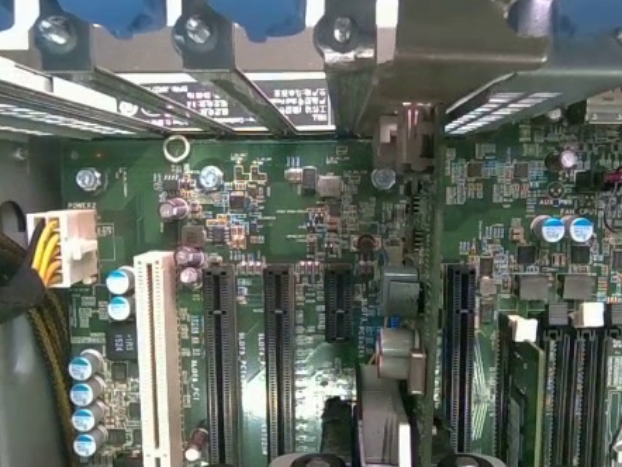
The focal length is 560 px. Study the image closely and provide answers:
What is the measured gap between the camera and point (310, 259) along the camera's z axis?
0.624 feet

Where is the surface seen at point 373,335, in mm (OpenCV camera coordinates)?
(22, 35, 190)

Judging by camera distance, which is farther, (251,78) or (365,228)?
(365,228)

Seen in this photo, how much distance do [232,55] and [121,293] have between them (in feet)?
0.420

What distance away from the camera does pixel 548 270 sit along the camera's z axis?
185 mm

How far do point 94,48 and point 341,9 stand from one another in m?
0.036

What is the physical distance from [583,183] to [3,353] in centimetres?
19.3

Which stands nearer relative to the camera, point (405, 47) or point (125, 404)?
point (405, 47)

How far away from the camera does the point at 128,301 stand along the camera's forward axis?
189 mm

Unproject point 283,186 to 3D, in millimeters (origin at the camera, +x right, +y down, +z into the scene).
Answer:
(-9, -16, 189)

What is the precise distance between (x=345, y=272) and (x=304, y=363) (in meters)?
0.037

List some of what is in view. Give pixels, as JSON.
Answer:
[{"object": "gpu", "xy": [404, 322]}]

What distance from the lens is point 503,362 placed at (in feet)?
0.607

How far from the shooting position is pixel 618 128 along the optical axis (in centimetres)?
17.9

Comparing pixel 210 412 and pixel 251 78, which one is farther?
pixel 210 412

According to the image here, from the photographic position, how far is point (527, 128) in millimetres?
182

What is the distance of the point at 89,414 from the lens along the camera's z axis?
0.628 ft

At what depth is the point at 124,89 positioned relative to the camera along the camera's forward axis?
0.334 ft
